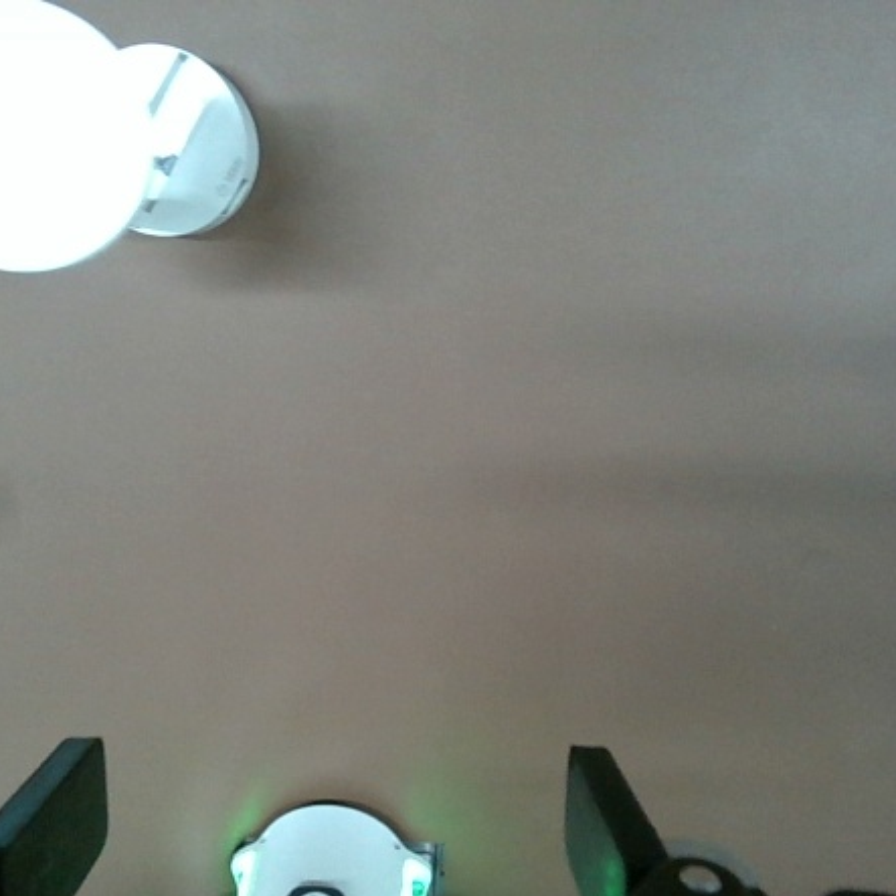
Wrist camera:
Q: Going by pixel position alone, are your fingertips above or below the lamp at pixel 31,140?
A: below
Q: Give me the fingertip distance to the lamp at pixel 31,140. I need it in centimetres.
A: approximately 31.5cm
